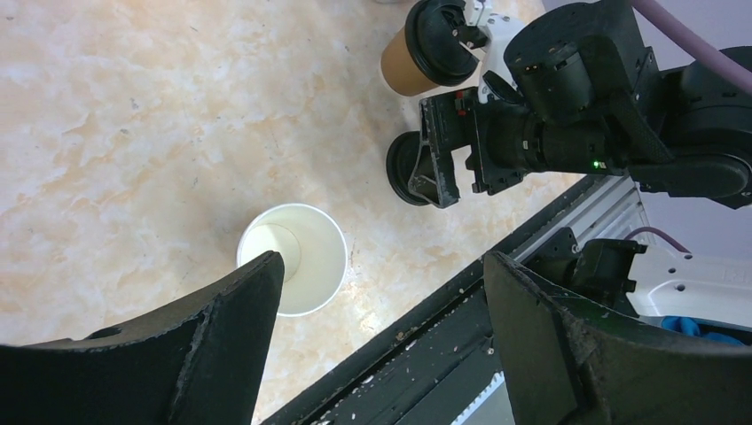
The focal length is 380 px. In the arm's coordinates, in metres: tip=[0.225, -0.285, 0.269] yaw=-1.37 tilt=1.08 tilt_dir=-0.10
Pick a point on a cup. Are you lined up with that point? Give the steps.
Cup: at (296, 230)
Going straight down, the gripper lands at: (255, 262)
Gap right in the image ≈ 0.032 m
Gap up in the image ≈ 0.031 m
Image right, in the arm's axes = (cos(yaw), sin(yaw)) = (cos(-1.37), sin(-1.37)) = (0.199, -0.980)
Image up, in the arm's axes = (-sin(yaw), cos(yaw)) = (0.980, 0.199)
Move = gap right * image right + gap up * image up = 0.032 * (0.199, -0.980) + 0.031 * (0.980, 0.199) = (0.037, -0.025) m
Target = tip + move = (0.225, -0.285) + (0.037, -0.025) = (0.262, -0.310) m
Length of the move = sqrt(0.037^2 + (-0.025)^2) = 0.045 m
Lined up (within 0.02 m)? 0.045 >= 0.02, so no
